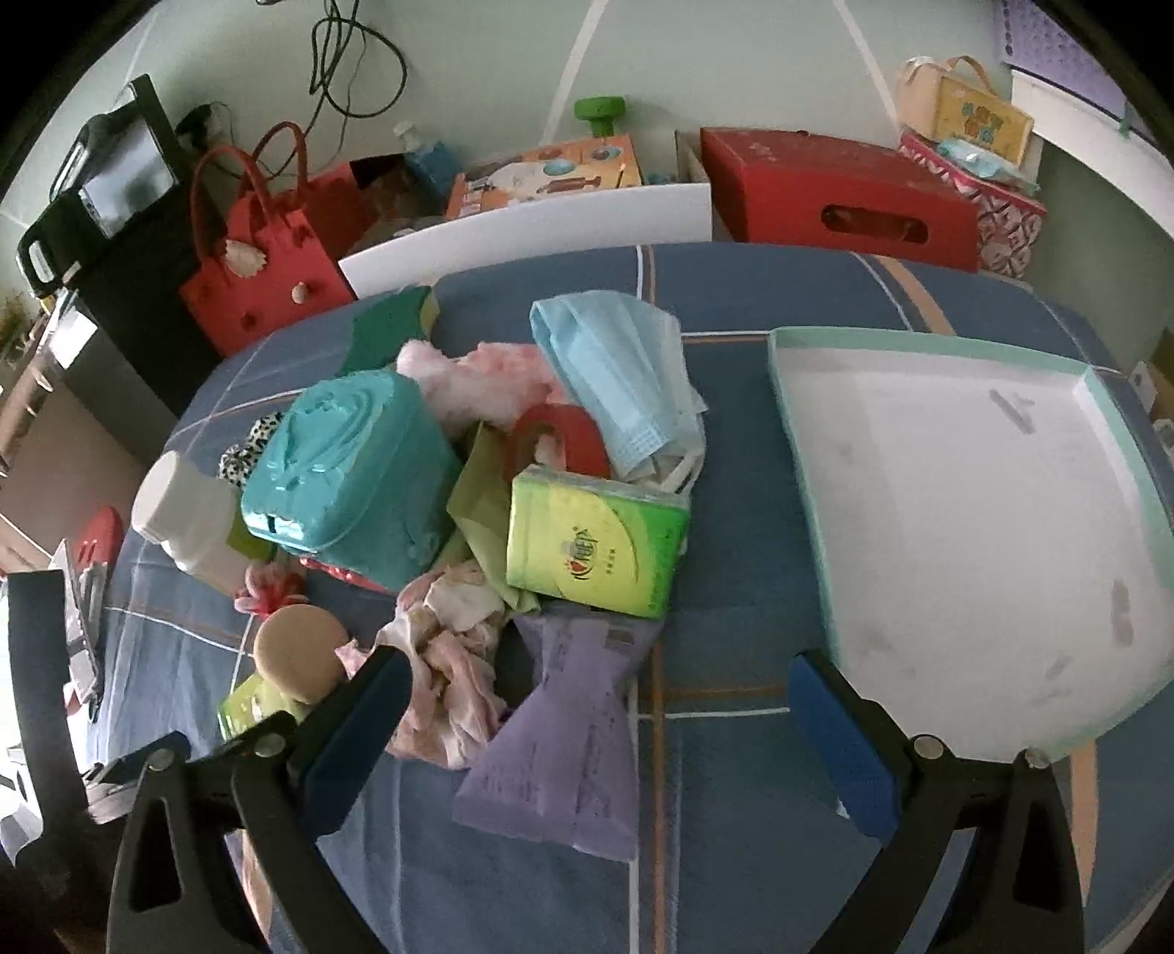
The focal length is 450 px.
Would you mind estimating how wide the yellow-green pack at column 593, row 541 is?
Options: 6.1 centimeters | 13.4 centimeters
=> 6.1 centimeters
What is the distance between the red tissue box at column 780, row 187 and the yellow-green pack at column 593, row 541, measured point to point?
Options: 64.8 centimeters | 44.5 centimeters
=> 44.5 centimeters
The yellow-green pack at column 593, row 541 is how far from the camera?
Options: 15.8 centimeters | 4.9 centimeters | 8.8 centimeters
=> 15.8 centimeters
